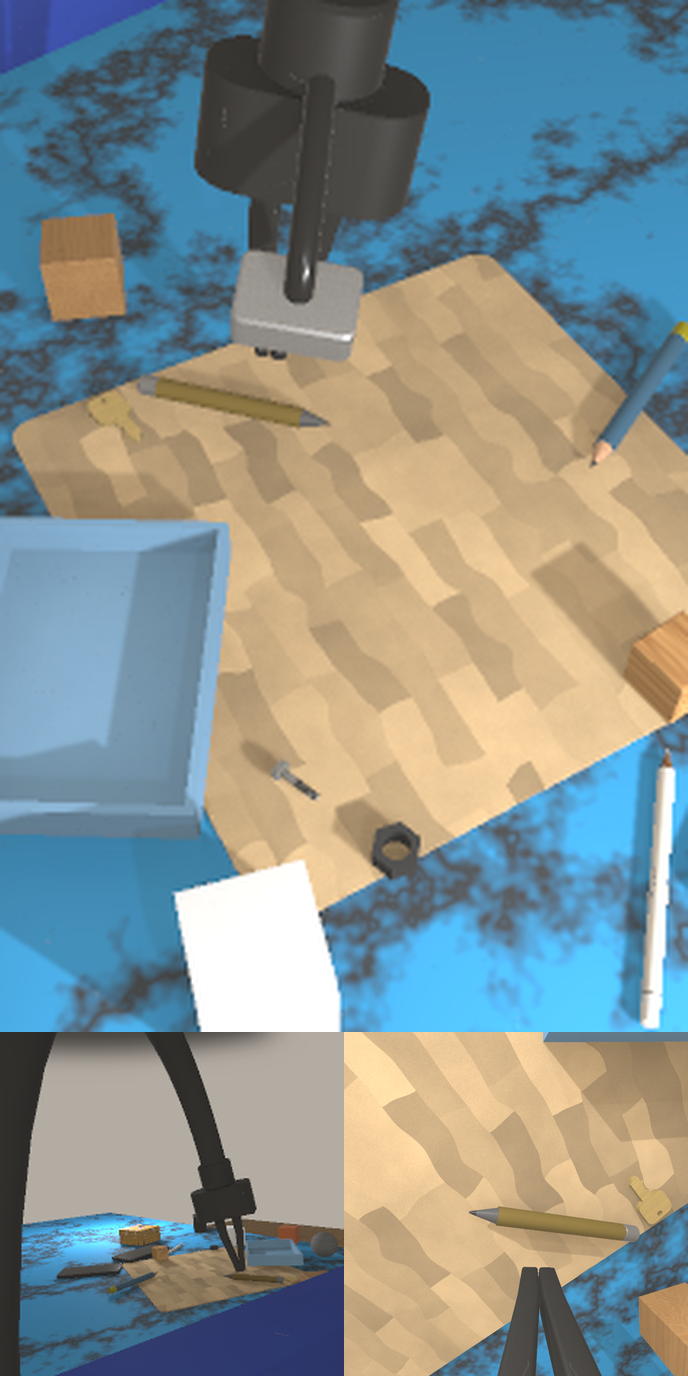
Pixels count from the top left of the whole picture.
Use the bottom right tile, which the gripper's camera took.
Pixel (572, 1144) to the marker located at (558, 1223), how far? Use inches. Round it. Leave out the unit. 2
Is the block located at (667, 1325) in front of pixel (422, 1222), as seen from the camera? no
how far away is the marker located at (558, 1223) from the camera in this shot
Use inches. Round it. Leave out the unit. 5
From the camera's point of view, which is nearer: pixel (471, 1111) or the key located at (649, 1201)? pixel (471, 1111)
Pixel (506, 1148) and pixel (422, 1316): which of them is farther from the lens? pixel (422, 1316)
